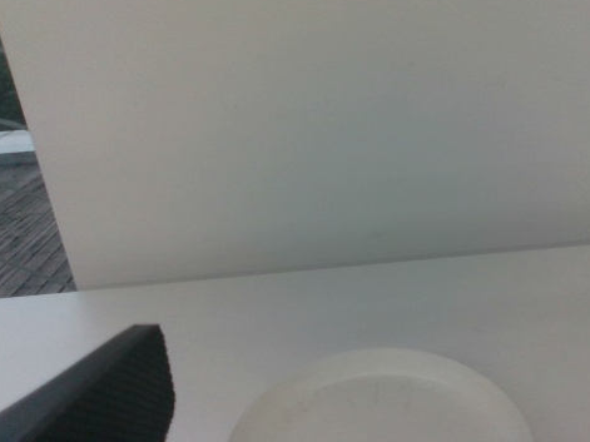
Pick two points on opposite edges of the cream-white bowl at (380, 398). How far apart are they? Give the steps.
Actual span ≈ 16.8 cm
Edges: (262, 395), (506, 395)
Apparent span = 506 − 262 = 244 px
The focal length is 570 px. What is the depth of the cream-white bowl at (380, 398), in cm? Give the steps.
Depth = focal length × actual span ÷ apparent span = 570 × 16.8 ÷ 244 = 39.2 cm
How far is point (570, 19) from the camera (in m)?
0.572
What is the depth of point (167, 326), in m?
0.523
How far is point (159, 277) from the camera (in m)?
0.659
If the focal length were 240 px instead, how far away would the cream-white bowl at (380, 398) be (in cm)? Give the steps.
Depth = focal length × actual span ÷ apparent span = 240 × 16.8 ÷ 244 = 16.5 cm
